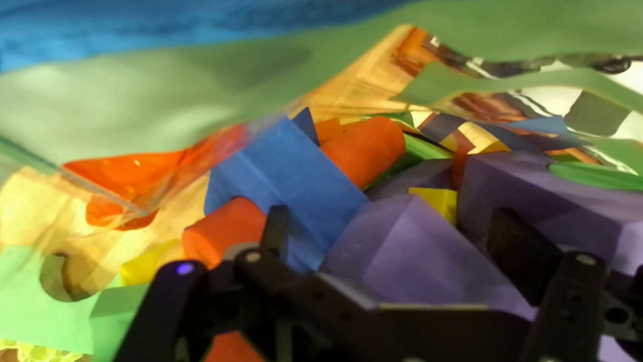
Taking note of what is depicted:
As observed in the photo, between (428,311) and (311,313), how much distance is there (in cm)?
3.2

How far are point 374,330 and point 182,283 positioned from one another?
54 millimetres

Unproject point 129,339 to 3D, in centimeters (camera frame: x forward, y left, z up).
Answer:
(8.2, 4.3, -3.5)

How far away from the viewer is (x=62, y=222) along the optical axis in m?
0.371

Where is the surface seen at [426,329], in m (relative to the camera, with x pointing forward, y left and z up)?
(0.088, -0.025, -0.035)

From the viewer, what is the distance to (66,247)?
0.369 m

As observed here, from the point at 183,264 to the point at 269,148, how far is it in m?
0.081

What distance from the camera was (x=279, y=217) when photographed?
142mm

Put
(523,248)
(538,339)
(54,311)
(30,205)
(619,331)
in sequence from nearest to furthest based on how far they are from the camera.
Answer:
(538,339)
(619,331)
(523,248)
(54,311)
(30,205)

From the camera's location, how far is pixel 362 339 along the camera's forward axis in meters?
0.075

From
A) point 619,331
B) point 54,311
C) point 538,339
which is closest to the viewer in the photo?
point 538,339

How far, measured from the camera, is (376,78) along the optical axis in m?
0.342

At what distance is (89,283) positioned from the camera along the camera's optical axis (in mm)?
363

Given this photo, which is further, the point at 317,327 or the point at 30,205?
the point at 30,205

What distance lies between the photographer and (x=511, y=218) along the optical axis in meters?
0.144

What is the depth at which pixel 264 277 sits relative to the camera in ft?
0.341

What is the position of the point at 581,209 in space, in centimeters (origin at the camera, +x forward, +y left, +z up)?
(12.3, -8.7, -1.0)

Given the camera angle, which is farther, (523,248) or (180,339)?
(523,248)

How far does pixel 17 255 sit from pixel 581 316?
0.412 metres

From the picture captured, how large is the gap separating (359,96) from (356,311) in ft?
0.921

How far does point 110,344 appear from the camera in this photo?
0.546 ft

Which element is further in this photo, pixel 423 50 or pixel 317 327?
pixel 423 50
